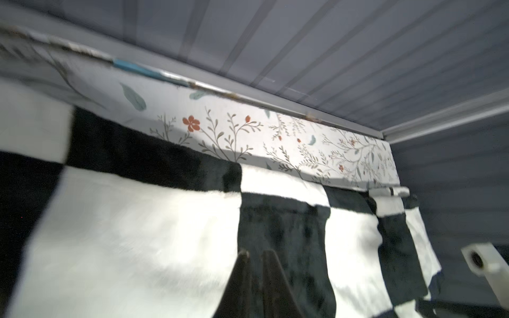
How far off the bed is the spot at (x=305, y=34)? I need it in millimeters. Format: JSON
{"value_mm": 84}
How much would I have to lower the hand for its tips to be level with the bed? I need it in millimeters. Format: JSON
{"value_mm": 101}
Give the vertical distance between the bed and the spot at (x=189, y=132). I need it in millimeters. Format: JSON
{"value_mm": 0}
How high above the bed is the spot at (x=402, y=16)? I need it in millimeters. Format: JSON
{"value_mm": 157}
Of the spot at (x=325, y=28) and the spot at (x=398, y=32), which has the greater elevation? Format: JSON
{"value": "spot at (x=398, y=32)"}
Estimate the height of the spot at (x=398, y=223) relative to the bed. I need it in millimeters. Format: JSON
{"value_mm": 39}
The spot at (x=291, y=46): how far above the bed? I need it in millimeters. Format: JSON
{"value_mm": 64}
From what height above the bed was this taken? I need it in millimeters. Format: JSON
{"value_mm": 188}
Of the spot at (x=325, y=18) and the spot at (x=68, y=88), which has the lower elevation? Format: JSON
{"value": "spot at (x=68, y=88)"}
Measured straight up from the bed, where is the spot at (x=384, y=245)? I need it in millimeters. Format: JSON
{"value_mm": 24}
